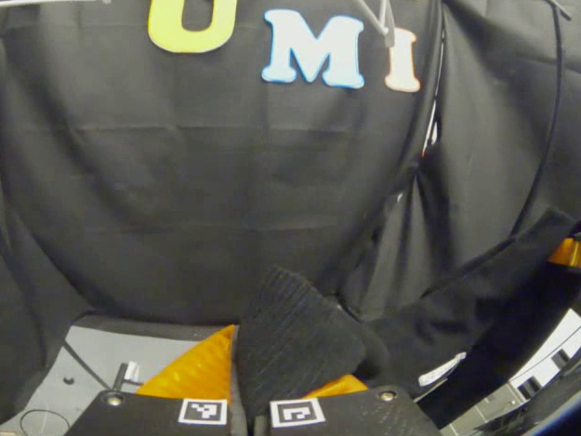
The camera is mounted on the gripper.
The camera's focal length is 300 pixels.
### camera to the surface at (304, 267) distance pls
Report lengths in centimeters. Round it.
126 cm or so.

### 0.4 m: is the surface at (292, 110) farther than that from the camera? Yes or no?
yes

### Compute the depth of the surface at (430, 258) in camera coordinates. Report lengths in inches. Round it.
52 in, roughly.

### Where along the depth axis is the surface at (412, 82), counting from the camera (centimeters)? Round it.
I'd say 103 cm.

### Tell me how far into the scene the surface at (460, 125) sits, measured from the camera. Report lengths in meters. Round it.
Estimated at 1.11 m.

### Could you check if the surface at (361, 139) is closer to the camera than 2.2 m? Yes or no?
yes

